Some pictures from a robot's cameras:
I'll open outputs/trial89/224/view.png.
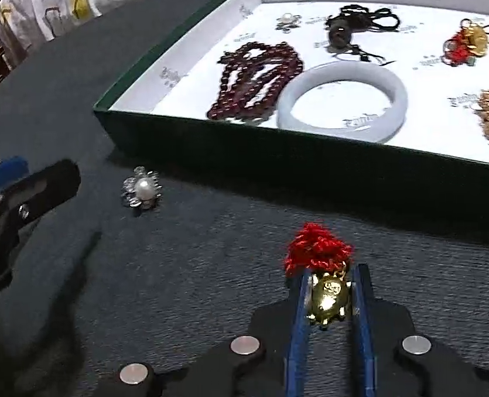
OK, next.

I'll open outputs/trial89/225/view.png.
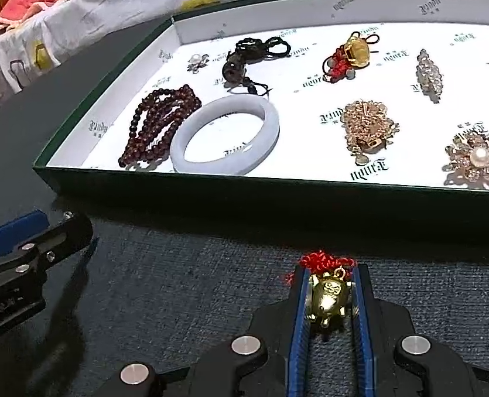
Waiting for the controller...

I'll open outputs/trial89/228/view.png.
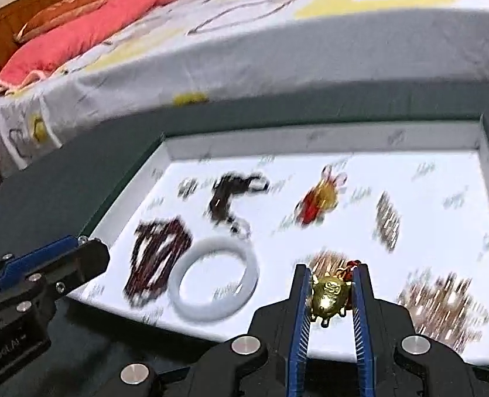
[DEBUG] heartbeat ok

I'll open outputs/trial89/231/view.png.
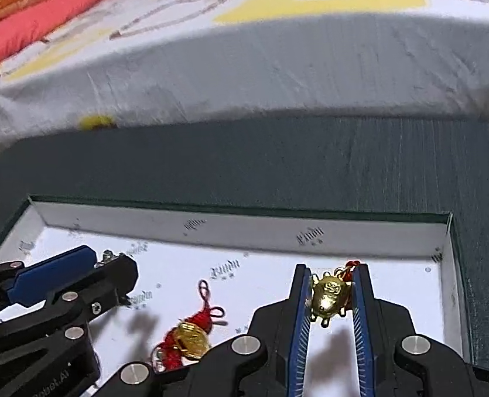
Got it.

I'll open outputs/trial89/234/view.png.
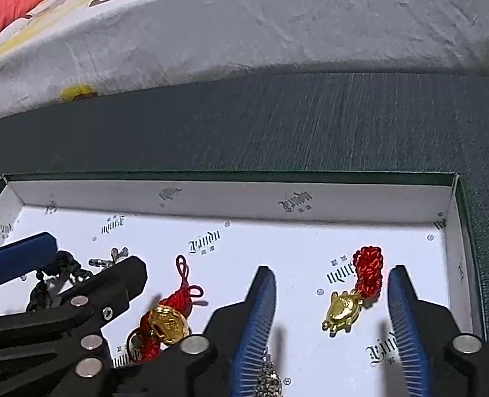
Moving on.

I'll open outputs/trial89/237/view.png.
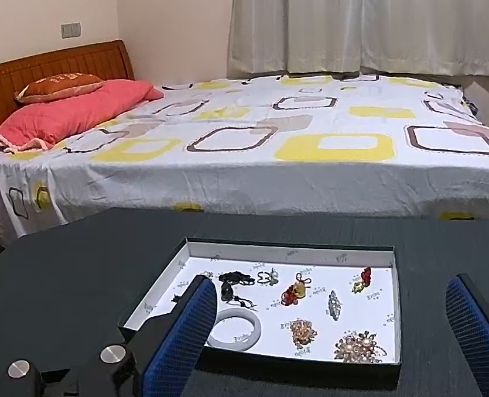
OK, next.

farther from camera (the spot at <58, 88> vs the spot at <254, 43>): The spot at <254, 43>.
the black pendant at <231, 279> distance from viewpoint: 20 in.
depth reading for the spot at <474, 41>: 60 in.
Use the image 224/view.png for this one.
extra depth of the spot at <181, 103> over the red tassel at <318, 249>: 4 in.
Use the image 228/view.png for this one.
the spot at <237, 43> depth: 21 in.
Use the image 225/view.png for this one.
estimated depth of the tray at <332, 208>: 5 in.
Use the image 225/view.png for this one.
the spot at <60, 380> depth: 6 in.
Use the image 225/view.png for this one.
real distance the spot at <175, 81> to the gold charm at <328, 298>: 10 in.
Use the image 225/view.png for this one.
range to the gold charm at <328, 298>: 5 in.
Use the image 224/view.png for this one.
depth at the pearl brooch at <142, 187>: 7 in.
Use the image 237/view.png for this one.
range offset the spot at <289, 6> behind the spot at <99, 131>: 18 in.
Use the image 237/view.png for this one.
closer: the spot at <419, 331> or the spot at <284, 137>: The spot at <419, 331>.
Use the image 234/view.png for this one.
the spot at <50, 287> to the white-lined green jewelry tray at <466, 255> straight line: 9 in.
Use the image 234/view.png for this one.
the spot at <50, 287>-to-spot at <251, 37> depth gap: 6 in.
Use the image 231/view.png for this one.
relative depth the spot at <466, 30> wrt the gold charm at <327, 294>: 6 in.
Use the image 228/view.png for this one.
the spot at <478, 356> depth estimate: 6 in.
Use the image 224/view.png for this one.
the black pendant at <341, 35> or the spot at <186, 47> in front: The black pendant at <341, 35>.
